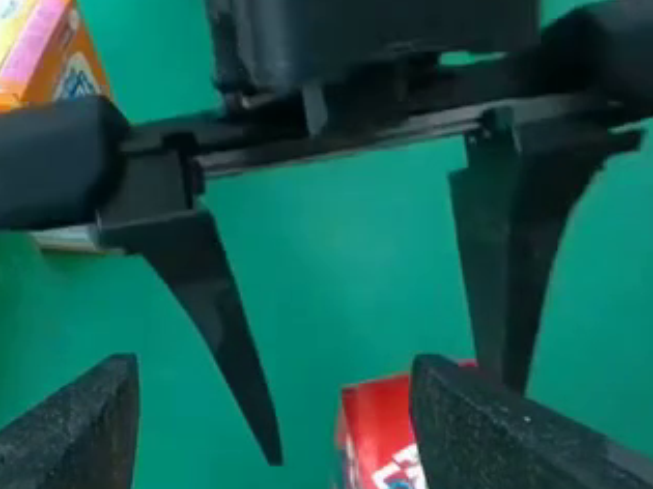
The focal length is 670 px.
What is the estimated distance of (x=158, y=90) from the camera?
435mm

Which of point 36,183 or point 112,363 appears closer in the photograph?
point 112,363

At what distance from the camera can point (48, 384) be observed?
32.3 cm

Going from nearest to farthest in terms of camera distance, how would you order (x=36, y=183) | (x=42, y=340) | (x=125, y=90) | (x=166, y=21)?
(x=36, y=183) → (x=42, y=340) → (x=125, y=90) → (x=166, y=21)

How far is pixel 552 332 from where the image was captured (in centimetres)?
34.0

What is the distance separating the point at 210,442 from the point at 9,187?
0.20 m

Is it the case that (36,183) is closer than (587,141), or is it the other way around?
(36,183)

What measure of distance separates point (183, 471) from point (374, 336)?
11.2 cm

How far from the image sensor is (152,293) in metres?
0.35

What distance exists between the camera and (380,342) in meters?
0.34

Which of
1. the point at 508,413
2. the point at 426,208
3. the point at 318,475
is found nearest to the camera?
the point at 508,413

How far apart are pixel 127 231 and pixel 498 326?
10.0cm

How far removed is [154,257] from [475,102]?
0.295ft

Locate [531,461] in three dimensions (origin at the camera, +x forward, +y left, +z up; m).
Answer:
(0.077, -0.022, -0.024)

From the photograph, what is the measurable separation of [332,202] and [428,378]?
28.5 centimetres

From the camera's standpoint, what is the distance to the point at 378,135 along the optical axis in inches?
6.88

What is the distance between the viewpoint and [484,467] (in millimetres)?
87

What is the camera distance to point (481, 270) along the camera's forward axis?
193mm

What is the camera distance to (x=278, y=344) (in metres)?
0.34

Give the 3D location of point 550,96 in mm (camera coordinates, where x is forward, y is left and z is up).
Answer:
(170, -52, 35)

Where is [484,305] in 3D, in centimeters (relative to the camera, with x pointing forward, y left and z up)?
(19.3, -4.2, -1.7)

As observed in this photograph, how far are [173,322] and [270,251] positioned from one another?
0.07 meters
